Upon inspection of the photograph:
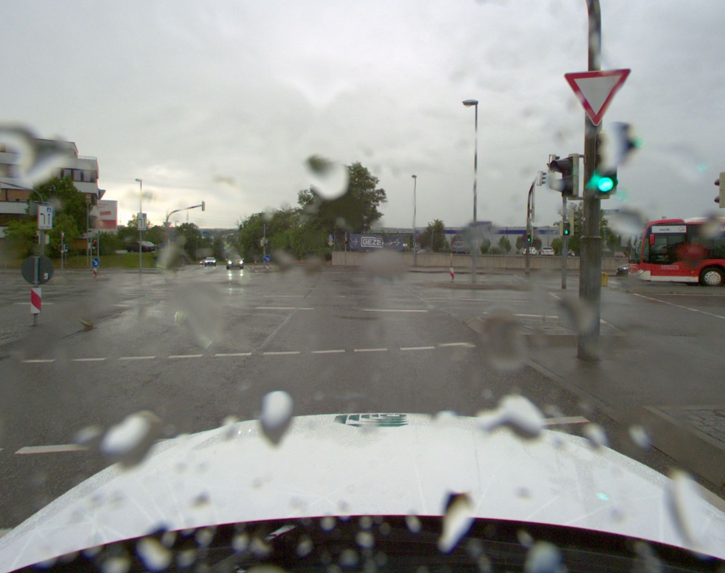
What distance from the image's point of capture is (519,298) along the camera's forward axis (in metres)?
14.3

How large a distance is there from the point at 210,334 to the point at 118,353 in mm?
1812

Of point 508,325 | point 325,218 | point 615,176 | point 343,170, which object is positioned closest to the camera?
point 615,176

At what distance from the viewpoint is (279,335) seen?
8.16 metres

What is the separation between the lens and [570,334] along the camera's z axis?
7.50m

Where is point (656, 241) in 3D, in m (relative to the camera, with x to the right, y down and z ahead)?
(12.86, -1.94, 19.28)

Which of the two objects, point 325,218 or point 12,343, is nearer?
point 12,343

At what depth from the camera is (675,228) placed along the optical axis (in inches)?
756

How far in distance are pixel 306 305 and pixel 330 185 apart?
3725cm

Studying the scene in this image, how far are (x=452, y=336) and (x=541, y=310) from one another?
4469 mm

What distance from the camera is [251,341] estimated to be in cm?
772

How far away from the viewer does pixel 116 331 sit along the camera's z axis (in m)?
9.23

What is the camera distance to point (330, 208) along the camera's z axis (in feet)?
173

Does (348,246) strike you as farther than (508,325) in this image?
Yes

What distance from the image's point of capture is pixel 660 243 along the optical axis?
19.4m

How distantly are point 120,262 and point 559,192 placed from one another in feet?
200

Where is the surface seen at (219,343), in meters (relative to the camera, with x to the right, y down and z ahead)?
(-2.42, 0.92, 7.63)

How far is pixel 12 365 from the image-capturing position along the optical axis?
8.52 metres

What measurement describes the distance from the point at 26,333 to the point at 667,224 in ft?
74.7

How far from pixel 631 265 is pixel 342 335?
19.1 metres

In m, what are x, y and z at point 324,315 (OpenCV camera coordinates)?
(-0.89, 0.64, 10.48)

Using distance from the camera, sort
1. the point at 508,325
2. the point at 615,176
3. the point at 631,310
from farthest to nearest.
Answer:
the point at 631,310
the point at 508,325
the point at 615,176
